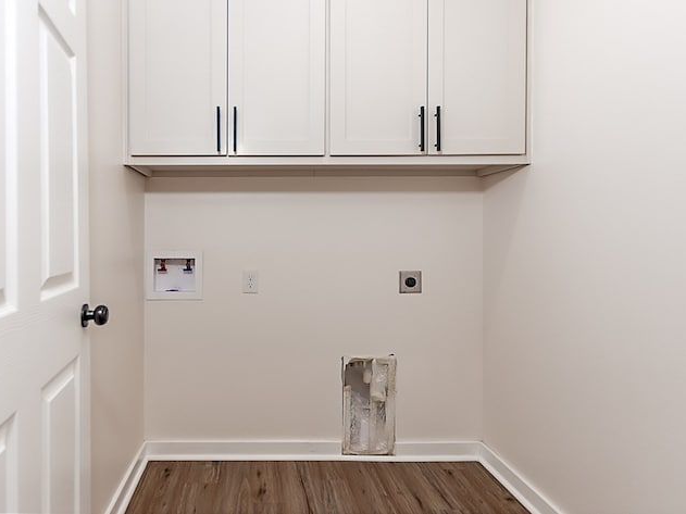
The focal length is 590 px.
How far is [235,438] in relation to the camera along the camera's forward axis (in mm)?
2709

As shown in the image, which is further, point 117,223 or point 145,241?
point 145,241

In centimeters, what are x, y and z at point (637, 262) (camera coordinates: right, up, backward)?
(80, -1, -161)

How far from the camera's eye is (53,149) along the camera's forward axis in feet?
4.17

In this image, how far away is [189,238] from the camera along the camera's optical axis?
8.73ft

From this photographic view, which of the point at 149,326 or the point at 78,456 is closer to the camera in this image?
the point at 78,456

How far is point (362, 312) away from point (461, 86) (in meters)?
1.08

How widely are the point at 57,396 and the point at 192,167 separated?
1.28 meters

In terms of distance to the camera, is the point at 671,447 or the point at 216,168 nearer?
the point at 671,447

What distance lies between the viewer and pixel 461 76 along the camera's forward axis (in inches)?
90.2

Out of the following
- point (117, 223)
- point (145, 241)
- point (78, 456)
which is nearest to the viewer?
point (78, 456)

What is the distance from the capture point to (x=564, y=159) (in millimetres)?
2007

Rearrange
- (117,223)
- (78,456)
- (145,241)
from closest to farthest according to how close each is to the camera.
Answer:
1. (78,456)
2. (117,223)
3. (145,241)

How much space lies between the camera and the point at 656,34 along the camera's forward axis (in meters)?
1.52

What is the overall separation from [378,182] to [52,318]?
1720 mm

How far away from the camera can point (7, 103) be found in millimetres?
1026

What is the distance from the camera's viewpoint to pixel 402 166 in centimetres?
240

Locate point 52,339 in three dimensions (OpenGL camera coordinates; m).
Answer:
(-0.61, -0.17, -1.25)

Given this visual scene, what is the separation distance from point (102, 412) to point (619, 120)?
184cm

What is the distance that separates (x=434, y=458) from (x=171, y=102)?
1.92 meters

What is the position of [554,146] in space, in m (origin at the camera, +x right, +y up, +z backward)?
(0.75, 0.39, -2.08)

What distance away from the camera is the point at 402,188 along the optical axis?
2709 millimetres

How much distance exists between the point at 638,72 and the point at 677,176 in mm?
337
